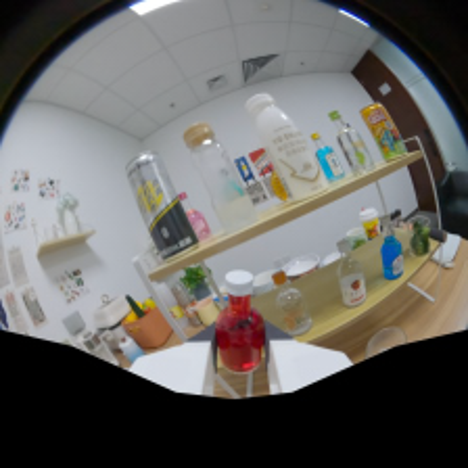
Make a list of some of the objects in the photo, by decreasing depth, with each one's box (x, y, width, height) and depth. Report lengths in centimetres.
green potted plant: [180, 265, 31, 36]; 141.0 cm
orange basket: [121, 307, 52, 42]; 58.5 cm
yellow and white cup: [359, 207, 21, 33]; 56.8 cm
small blue bottle: [119, 336, 25, 28]; 48.7 cm
pink bottle: [180, 192, 31, 48]; 31.8 cm
small blue bottle: [311, 134, 34, 48]; 27.0 cm
clear glass bottle: [272, 270, 41, 66]; 20.9 cm
black and silver can: [127, 150, 71, 109]; 20.4 cm
clear glass bottle: [184, 123, 73, 111]; 20.0 cm
clear glass bottle: [336, 238, 30, 69]; 19.6 cm
white plastic bottle: [244, 94, 84, 107]; 17.9 cm
clear glass bottle: [328, 111, 46, 62]; 17.7 cm

